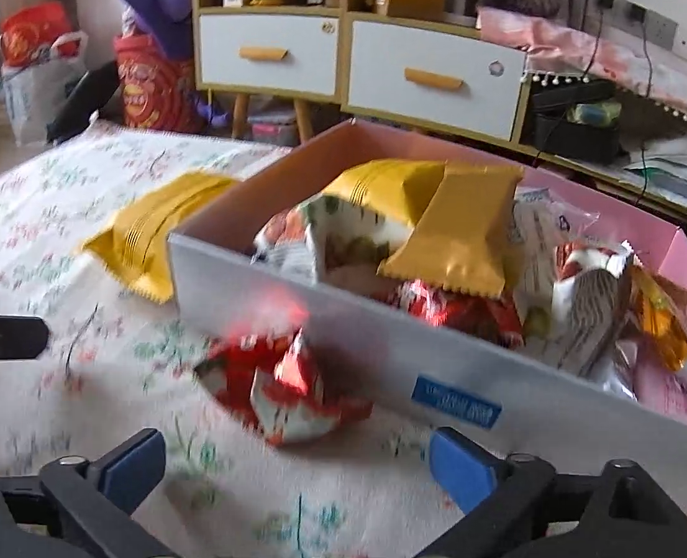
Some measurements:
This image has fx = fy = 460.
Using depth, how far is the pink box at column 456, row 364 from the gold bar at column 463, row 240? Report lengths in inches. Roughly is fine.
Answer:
2 inches
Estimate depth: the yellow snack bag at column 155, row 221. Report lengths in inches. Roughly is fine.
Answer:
8 inches
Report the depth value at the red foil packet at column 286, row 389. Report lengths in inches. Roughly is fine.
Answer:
6 inches
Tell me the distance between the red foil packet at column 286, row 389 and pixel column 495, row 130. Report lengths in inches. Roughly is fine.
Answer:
35 inches
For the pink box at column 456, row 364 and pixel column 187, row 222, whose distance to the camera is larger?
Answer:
pixel column 187, row 222
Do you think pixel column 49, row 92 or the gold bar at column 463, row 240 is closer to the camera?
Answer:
the gold bar at column 463, row 240
